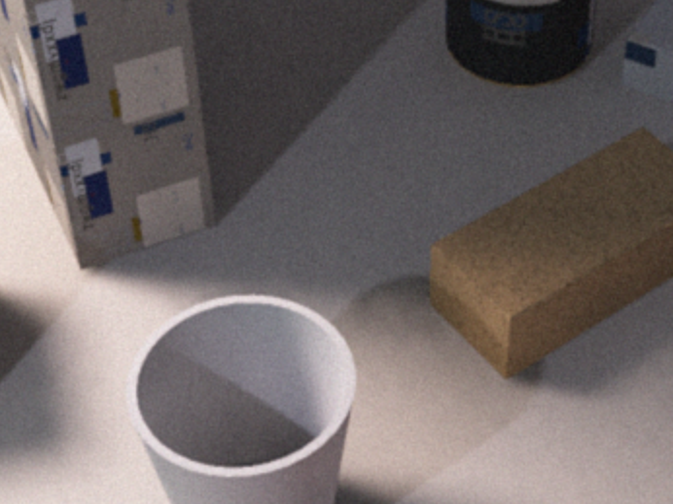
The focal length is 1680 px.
What's the depth to the cup at (246, 415)? I need it in centimeters.
58.3 centimetres

Determine whether the point at (271, 456) or the point at (586, 65) is closer to the camera.
The point at (271, 456)

distance camera the point at (561, 386)
I need it in centimeters.
61.9 centimetres

distance from camera to the point at (520, 296)? I need it in centimeters.
60.2 centimetres

How far does the point at (477, 176) lie from the point of view of this shot? I need it in centimeters.
69.5 centimetres

